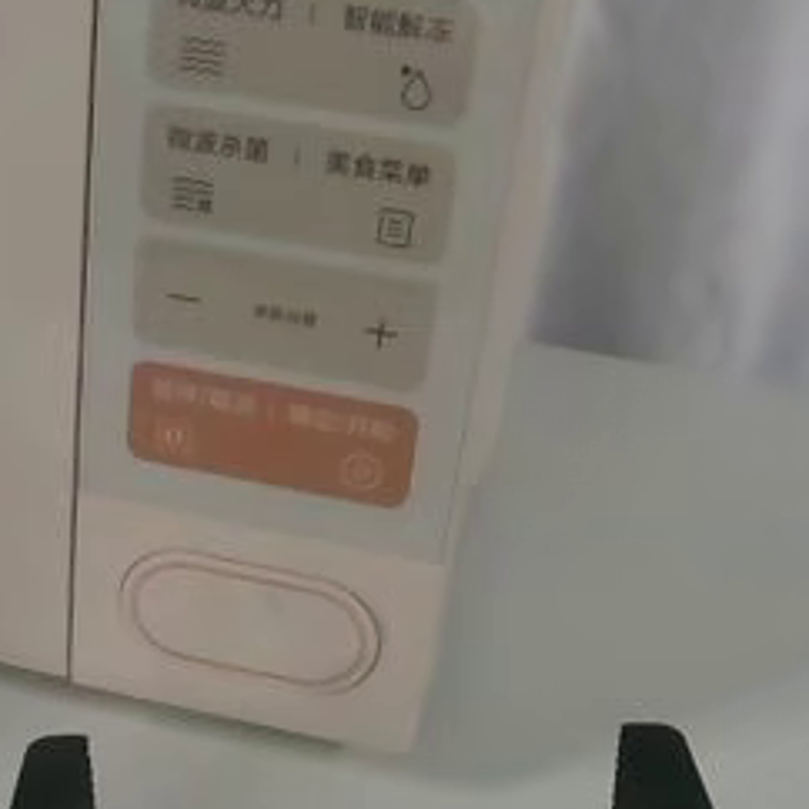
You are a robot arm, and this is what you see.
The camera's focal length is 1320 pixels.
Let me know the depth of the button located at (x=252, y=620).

285mm

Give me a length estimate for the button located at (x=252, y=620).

57mm

